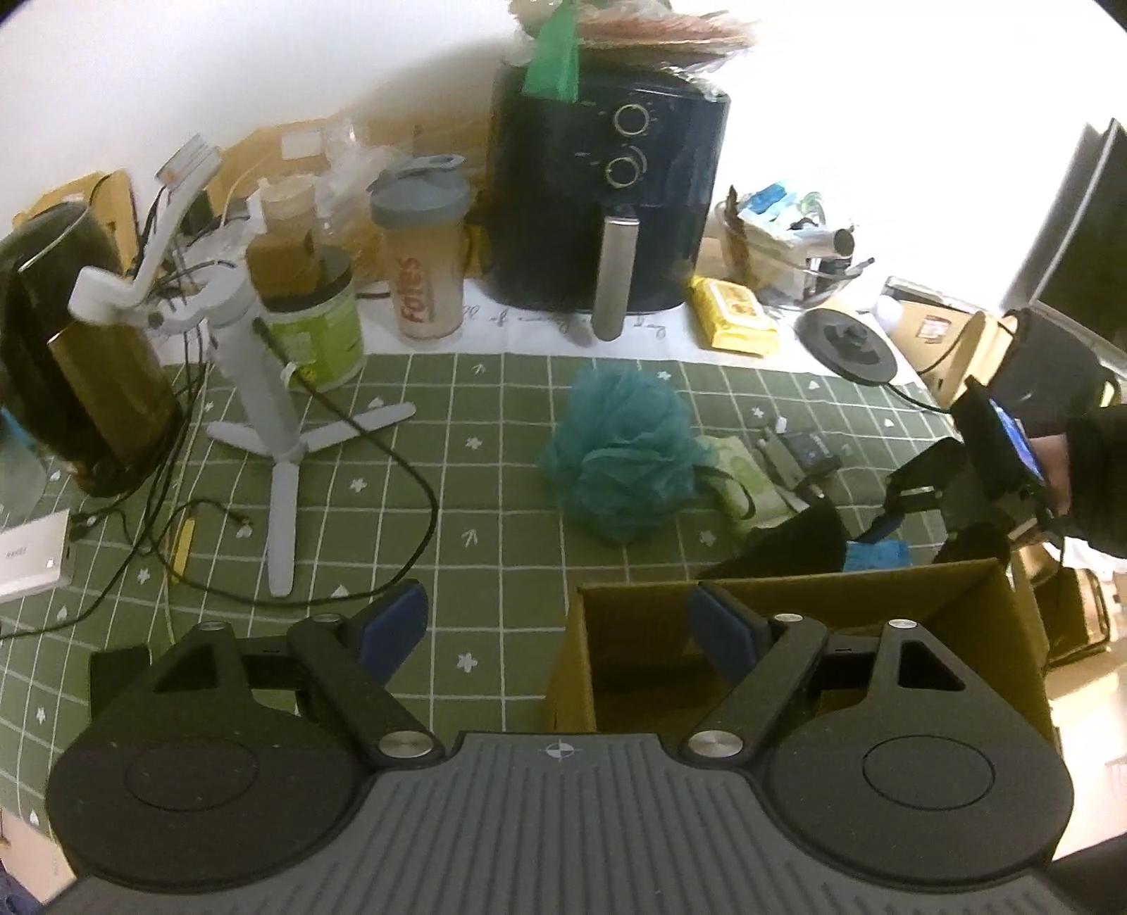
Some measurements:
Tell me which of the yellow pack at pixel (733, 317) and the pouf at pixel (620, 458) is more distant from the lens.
yellow pack
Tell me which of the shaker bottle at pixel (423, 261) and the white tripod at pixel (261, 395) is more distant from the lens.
shaker bottle
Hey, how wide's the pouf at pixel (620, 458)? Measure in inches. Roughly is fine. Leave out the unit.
5
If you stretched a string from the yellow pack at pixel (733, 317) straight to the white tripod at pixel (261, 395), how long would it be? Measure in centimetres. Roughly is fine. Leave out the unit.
49
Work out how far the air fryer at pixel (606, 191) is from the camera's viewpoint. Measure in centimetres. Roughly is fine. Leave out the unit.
45
